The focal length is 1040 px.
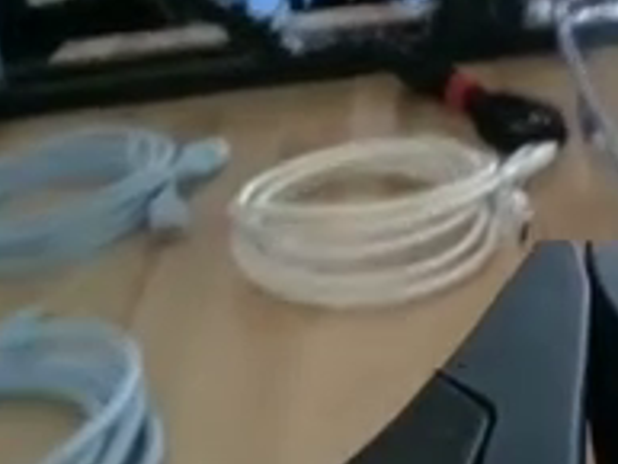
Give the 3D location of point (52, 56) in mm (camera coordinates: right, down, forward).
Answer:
(-199, -142, 874)

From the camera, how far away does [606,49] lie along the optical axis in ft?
2.32

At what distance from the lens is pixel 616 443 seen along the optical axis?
9.0 centimetres

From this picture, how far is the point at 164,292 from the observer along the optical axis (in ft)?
1.68

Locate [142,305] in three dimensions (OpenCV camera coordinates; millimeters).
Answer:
(-73, 32, 506)

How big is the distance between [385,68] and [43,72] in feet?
0.84

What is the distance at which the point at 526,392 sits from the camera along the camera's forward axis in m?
0.07

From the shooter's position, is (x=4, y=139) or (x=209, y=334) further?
(x=4, y=139)

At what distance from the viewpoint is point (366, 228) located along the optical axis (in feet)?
1.56

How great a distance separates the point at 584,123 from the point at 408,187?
0.12 meters

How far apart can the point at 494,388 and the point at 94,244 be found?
1.661ft

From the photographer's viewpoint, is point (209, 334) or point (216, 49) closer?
point (209, 334)

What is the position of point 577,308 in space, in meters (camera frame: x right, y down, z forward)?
(0.022, 0.006, 0.086)

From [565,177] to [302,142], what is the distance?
17.9 cm

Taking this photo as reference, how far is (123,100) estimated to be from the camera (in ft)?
2.54

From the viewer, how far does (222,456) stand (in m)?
0.40

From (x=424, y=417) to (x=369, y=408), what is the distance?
1.106ft

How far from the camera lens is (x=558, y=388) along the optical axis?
0.240 feet

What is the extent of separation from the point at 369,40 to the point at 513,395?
69.0cm

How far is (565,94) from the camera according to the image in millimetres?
645
